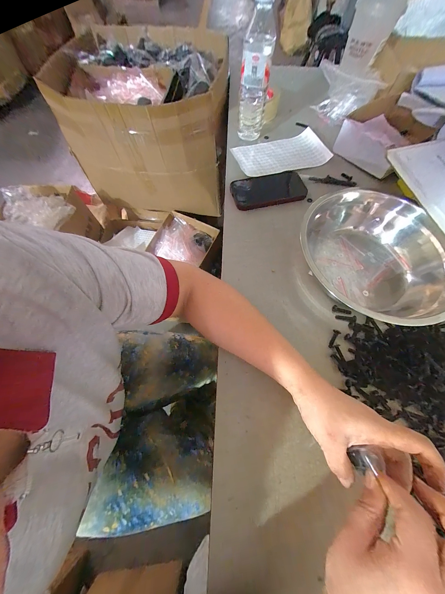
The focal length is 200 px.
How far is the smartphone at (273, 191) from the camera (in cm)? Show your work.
Edges: (232, 197), (304, 183)
Real span parallel to the image plane ≈ 16.4 cm
Span in the image = √((304 - 232)² + (197 - 183)²) = 73 px
Depth = focal length · real span / span in the image = 200 · 16.4 / 73 = 44.9 cm
